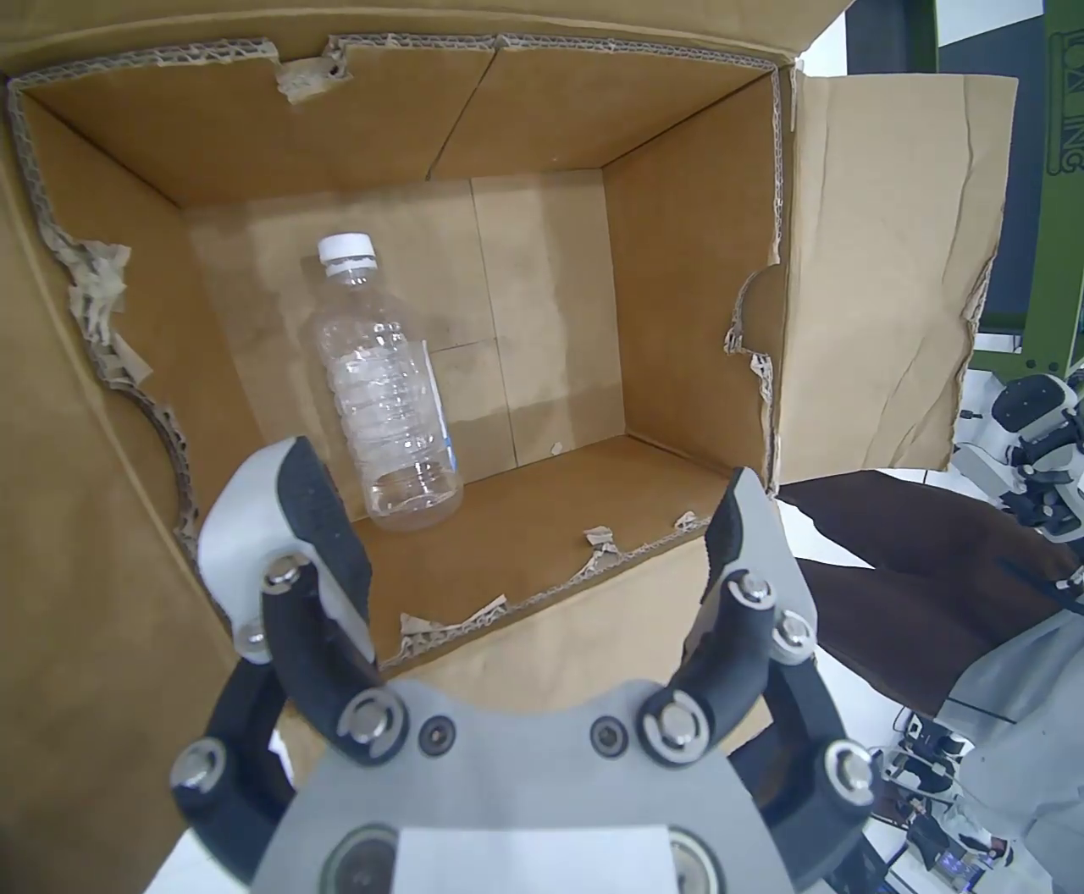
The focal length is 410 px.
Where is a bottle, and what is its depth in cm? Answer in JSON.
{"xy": [374, 355], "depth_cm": 24.0}
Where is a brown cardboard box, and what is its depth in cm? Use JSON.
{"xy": [671, 259], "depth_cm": 28.0}
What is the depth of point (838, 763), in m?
0.060
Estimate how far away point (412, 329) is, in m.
0.254
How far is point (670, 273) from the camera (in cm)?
28.4
